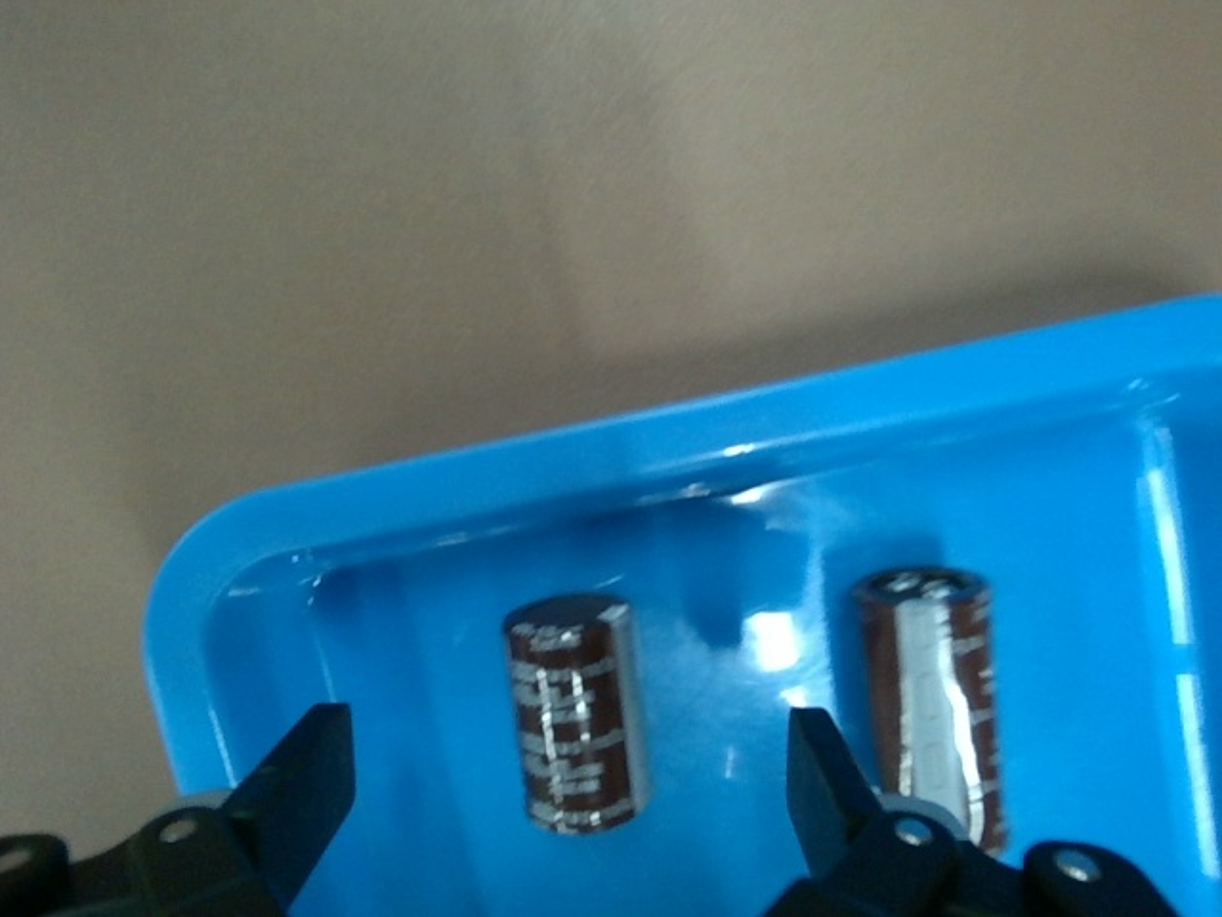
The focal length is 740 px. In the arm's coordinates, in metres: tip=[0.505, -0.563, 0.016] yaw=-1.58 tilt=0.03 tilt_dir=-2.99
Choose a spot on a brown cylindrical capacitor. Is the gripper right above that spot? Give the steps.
Brown cylindrical capacitor: pixel (569, 640)
Where the gripper would land: (570, 746)
Offset right in the image ≈ 0.001 m
Offset up in the image ≈ 0.027 m
Image right, in the arm's axes = (cos(yaw), sin(yaw)) = (cos(-1.58), sin(-1.58)) = (-0.009, -1.000)
Image up, in the arm's axes = (-sin(yaw), cos(yaw)) = (1.000, -0.009)
Move = offset right · image right + offset up · image up = 0.001 · (-0.009, -1.000) + 0.027 · (1.000, -0.009) = (0.027, -0.001) m
Target = tip + move = (0.505, -0.563) + (0.027, -0.001) = (0.532, -0.564) m
Length of the move = √(0.027² + (-0.001)²) = 0.027 m
Lined up (within 0.02 m)? 0.027 ≥ 0.02, so no
